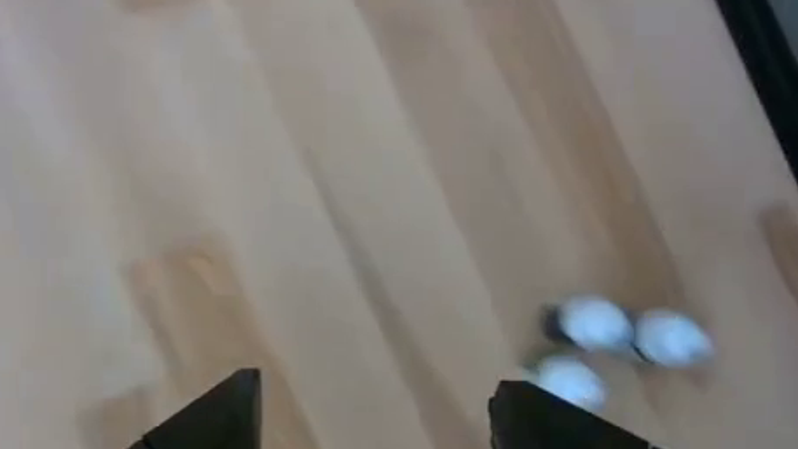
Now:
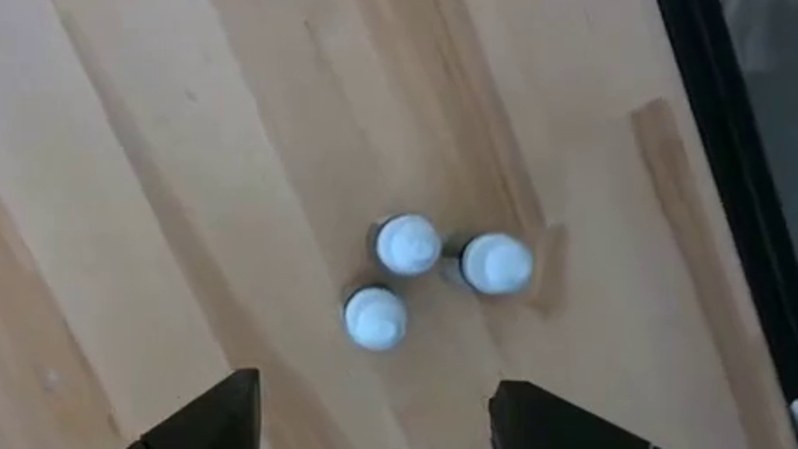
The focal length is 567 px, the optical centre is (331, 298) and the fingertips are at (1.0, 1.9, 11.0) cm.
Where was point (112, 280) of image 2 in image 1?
[332, 359]
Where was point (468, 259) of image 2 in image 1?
[629, 338]
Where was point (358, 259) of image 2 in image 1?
[534, 338]
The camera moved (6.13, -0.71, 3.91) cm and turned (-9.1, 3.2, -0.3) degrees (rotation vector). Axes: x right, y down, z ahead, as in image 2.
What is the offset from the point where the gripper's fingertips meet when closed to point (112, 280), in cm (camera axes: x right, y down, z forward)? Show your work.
Match in image 1: (332, 359)
Lens distortion: small
Without the rotation = (332, 359) rotated by (9.1, -3.2, 0.3) degrees = (300, 269)
Parallax in x = 300 - 112 = 188 px
Pixels from centre = 300 - 331 = -31 px
Depth = (focal length · move right - pixels from centre · move ahead) / parallax = (567 · 6.13 - (-31) · 3.91) / 188 = (3475.71 - (-121.21)) / 188 = 3596.92 / 188 = 19.1 cm
Right of the camera = (x - centre x) · depth / focal length = (112 - 331) · 19.1 / 567 = -7.4 cm
Down from the camera = (y - centre y) · depth / focal length = (280 - 298) · 19.1 / 567 = -0.6 cm
From the fingertips = (right, down, depth) - fingertips = (-7.4, -0.6, 19.1) - (1.0, 1.9, 11.0) = (-8.4, -2.5, 8.1) cm
Between the fingers? no
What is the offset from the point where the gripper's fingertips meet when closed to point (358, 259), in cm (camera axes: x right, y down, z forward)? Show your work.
Match in image 1: (534, 338)
Lens distortion: small
Without the rotation = (534, 338) rotated by (9.1, -3.2, 0.3) degrees = (499, 249)
Parallax in x = 499 - 358 = 141 px
Pixels from centre = 499 - 331 = 168 px
Depth = (focal length · move right - pixels from centre · move ahead) / parallax = (567 · 6.13 - 168 · 3.91) / 141 = (3475.71 - 656.88) / 141 = 2818.83 / 141 = 20.0 cm
Right of the camera = (x - centre x) · depth / focal length = (358 - 331) · 20.0 / 567 = 1.0 cm
Down from the camera = (y - centre y) · depth / focal length = (259 - 298) · 20.0 / 567 = -1.4 cm
From the fingertips = (right, down, depth) - fingertips = (1.0, -1.4, 20.0) - (1.0, 1.9, 11.0) = (0.0, -3.3, 9.0) cm
Between the fingers? no
